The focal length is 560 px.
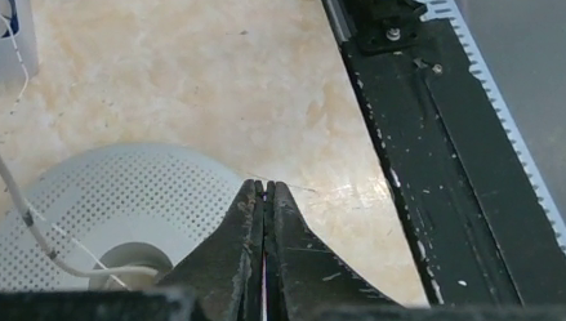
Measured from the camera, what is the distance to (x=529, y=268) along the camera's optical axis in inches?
17.82

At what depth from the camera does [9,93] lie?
1.551ft

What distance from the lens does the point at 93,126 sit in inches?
18.48

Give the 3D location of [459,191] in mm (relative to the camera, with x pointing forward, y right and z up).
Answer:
(479, 149, -26)

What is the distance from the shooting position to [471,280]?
1.474 feet

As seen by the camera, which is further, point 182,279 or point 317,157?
point 317,157

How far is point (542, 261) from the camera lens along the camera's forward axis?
45.6 cm

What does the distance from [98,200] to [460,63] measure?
0.353m

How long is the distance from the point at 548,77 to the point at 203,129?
33.3 cm

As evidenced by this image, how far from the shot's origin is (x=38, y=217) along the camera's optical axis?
36.4cm

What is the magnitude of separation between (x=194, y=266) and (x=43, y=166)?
15.84 inches

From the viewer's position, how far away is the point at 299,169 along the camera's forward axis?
0.474 meters

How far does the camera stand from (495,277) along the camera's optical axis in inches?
17.78

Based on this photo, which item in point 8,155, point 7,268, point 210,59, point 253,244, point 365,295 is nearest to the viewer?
point 365,295

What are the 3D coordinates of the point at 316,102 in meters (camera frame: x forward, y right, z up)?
(0.504, 0.030, 0.053)

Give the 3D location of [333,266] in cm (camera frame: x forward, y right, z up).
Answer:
(9.1, 0.8, -1.7)

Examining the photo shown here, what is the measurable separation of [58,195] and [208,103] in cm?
16.3

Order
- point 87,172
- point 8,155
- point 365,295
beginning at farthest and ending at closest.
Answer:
point 8,155
point 87,172
point 365,295

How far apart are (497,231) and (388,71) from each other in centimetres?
17.0

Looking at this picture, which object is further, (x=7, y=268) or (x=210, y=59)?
(x=210, y=59)

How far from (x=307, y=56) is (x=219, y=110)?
10.2 centimetres

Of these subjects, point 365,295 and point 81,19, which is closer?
point 365,295

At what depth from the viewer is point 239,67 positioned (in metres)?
0.510
